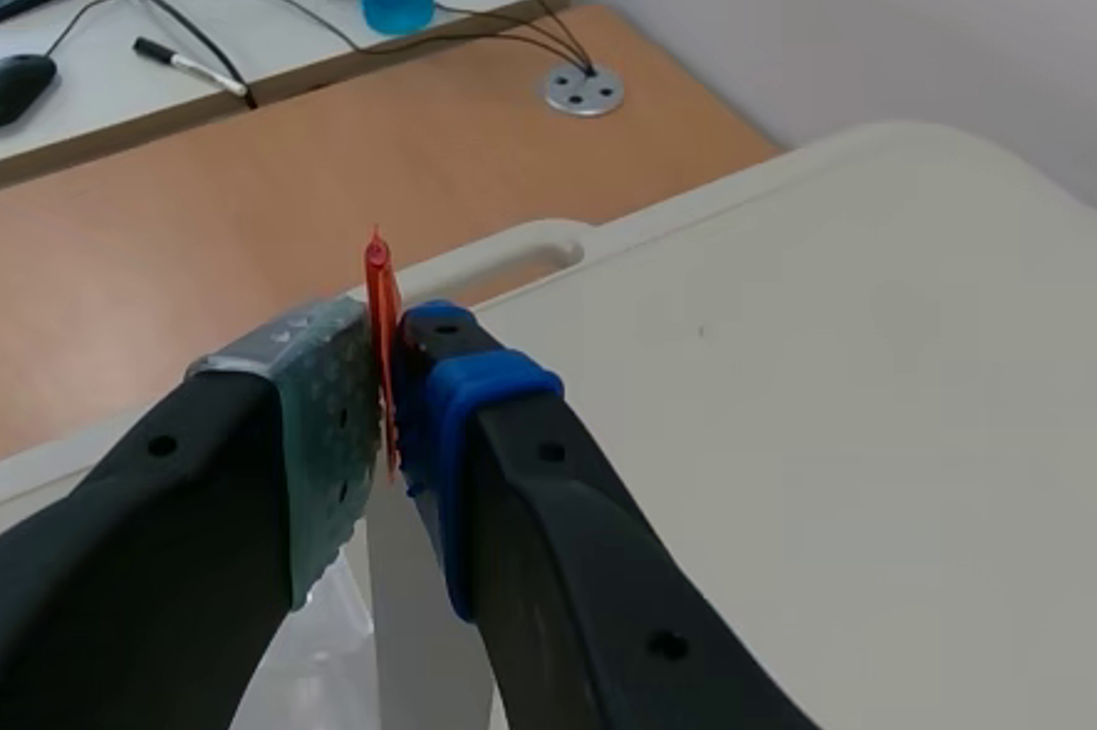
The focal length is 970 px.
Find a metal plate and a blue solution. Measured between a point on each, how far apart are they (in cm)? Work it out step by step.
Metal plate: pixel (578, 92), depth: about 86.1 cm
Blue solution: pixel (397, 1), depth: about 89.8 cm
Difference across the image: about 18.9 cm
Depth difference = 89.8 - 86.1 = 3.7 cm
Straight-line distance = sqrt(difference across the image^2 + depth difference^2) = sqrt(18.9^2 + 3.7^2) = 19.3 cm
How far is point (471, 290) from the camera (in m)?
0.43
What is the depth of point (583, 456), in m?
0.09
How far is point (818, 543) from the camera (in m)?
0.34
